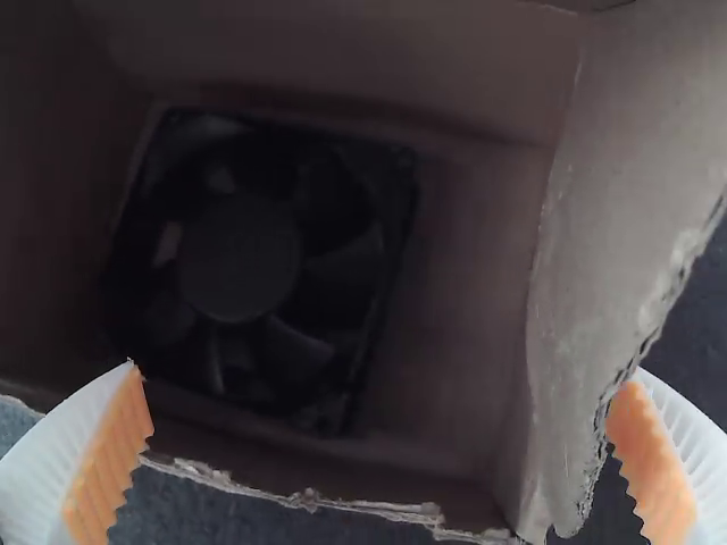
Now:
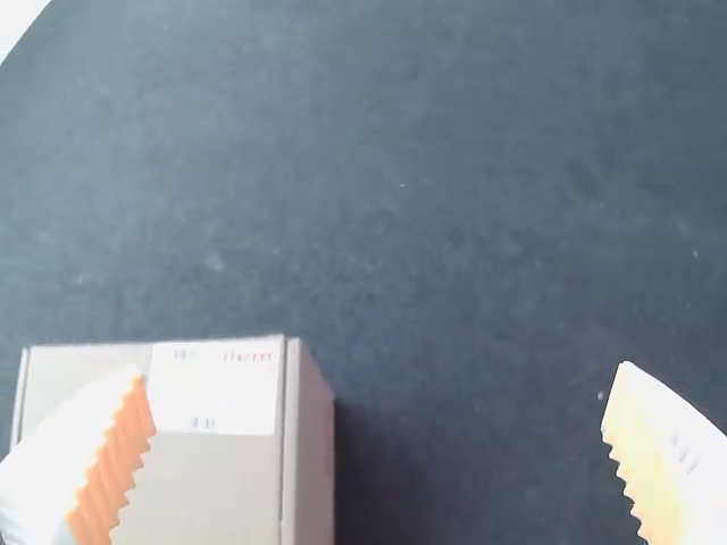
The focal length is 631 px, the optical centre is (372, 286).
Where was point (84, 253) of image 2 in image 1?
out of view
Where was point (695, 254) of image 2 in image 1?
out of view
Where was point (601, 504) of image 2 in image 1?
out of view
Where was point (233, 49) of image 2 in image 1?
out of view
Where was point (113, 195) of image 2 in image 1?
out of view
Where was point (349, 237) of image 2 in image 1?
out of view
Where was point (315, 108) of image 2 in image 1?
out of view
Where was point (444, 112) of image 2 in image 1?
out of view
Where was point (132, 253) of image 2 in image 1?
out of view
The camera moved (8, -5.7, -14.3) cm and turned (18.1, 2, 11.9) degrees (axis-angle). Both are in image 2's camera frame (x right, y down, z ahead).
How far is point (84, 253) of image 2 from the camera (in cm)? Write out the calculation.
In image 1: out of view, so can't triangulate
Estimated depth ≈ 45.5 cm
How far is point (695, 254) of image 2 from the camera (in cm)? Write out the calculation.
In image 1: out of view, so can't triangulate
Estimated depth ≈ 38.1 cm
